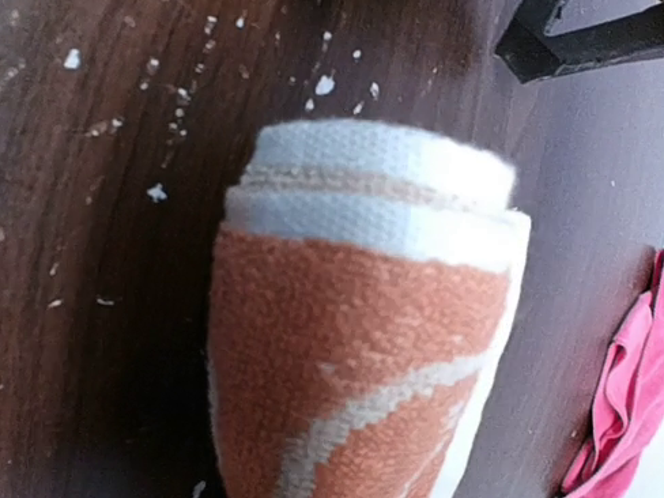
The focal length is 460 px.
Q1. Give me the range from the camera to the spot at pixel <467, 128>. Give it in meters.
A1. 0.136

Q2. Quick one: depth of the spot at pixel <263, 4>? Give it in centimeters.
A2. 8.5

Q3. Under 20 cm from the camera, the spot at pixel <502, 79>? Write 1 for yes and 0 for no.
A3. 1

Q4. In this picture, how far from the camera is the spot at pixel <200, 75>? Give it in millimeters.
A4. 80

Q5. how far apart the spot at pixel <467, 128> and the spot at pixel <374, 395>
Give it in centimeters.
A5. 10.6

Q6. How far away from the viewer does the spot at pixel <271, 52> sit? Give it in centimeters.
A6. 8.9

